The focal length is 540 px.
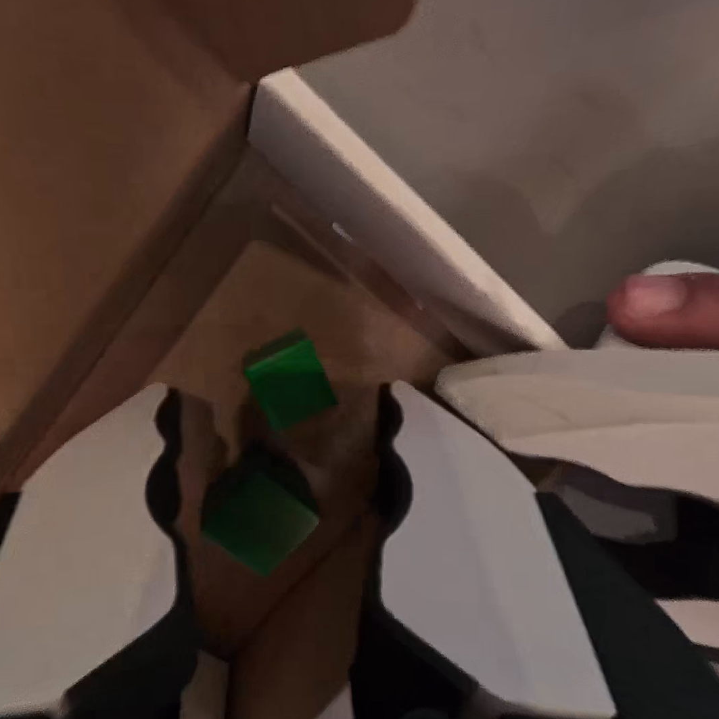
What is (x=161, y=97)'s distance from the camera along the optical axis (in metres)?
0.08

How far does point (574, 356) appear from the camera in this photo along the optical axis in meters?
0.12

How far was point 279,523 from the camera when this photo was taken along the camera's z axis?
0.483 feet

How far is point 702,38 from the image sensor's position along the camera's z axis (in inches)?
6.95

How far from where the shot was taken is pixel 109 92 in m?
0.08

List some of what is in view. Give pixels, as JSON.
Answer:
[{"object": "white mailer box", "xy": [374, 216]}]

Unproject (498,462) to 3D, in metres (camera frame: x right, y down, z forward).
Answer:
(0.024, 0.020, 0.101)

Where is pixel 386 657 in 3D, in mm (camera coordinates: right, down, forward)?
(3, 39, 68)

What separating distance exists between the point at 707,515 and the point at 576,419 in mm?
82

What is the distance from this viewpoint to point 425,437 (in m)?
0.11

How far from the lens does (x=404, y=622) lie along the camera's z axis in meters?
0.07

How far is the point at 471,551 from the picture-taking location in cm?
8.0
